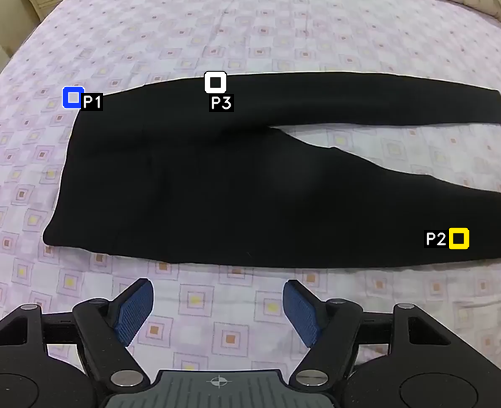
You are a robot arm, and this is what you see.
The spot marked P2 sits 326 mm from the camera.
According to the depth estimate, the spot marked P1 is 464 mm from the camera.
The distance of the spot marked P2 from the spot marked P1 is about 633 mm.
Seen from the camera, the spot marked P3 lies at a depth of 451 mm.
